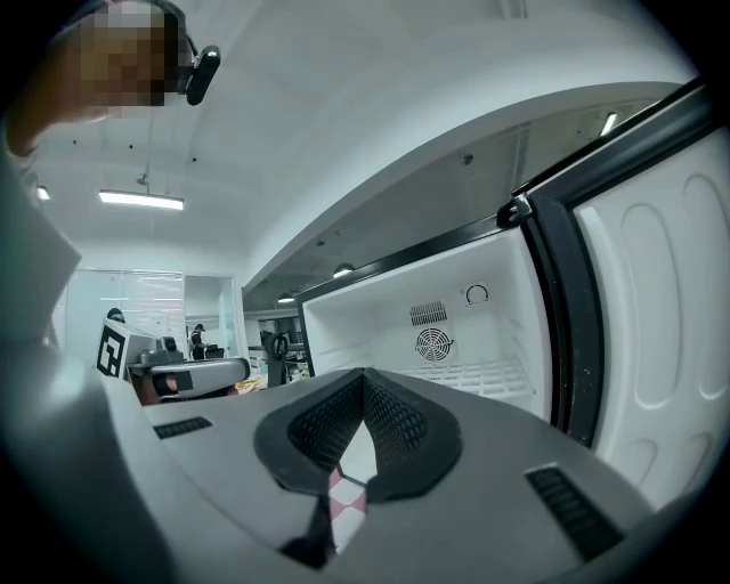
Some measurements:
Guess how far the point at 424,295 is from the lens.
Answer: 40.3 cm
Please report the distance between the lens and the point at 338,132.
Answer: 133.9 cm
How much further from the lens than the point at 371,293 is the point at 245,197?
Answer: 230.5 cm
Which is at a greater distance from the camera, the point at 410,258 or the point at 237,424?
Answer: the point at 410,258
